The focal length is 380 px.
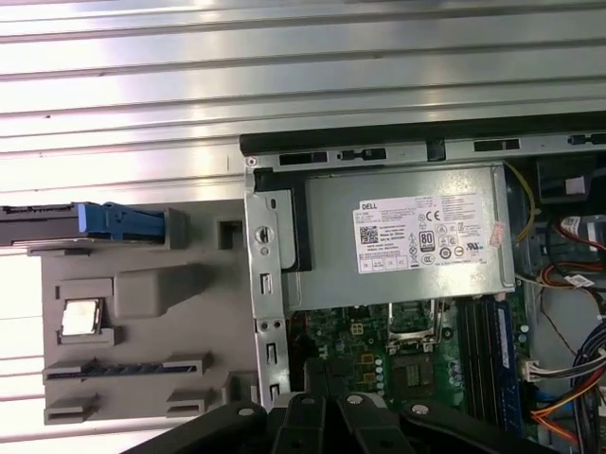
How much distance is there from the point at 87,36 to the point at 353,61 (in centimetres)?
27.7

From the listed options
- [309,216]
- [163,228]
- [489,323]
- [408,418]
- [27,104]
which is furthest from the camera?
[27,104]

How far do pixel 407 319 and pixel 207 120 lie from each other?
0.280 m

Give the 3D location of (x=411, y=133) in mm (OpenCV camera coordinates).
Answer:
(63, -55, 212)

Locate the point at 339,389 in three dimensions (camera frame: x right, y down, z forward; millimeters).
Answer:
(13, 55, 131)

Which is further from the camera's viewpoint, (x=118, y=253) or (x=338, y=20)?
(x=338, y=20)

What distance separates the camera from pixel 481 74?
0.393m

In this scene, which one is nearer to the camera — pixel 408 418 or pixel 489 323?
pixel 408 418

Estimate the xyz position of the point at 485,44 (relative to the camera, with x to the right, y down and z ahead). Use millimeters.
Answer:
(196, -198, 394)

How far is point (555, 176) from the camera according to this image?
0.228 m

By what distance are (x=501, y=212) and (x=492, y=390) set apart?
21.5cm

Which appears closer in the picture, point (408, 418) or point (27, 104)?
point (408, 418)

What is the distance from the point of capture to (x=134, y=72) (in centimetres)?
38.4

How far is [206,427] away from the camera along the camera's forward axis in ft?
0.327

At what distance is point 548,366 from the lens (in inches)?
14.63

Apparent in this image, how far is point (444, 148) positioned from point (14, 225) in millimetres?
255

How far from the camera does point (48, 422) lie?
33.7 centimetres

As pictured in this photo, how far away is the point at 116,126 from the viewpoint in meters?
0.381

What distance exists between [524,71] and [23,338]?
58.4 cm

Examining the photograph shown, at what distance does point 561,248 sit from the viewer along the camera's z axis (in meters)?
0.323

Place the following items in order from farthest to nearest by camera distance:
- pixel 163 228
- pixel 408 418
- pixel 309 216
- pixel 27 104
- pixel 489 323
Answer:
pixel 27 104 → pixel 489 323 → pixel 163 228 → pixel 309 216 → pixel 408 418

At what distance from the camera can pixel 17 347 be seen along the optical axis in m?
0.369

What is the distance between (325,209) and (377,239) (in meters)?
0.035
